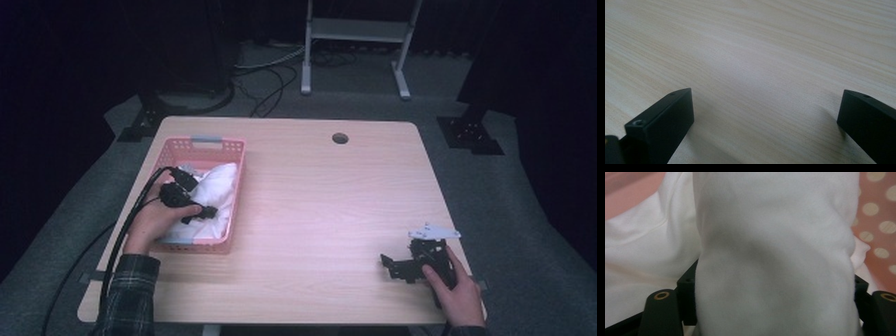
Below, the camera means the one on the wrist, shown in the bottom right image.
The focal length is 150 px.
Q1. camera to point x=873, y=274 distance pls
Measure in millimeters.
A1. That's 108 mm.

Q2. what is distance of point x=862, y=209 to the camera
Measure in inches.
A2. It's roughly 4 in from the lens.

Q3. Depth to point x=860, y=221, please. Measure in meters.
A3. It's about 0.10 m away.

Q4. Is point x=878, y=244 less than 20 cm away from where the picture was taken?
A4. yep

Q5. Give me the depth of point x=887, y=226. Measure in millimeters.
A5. Looks like 91 mm.

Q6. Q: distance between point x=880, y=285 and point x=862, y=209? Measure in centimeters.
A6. 6 cm or so.

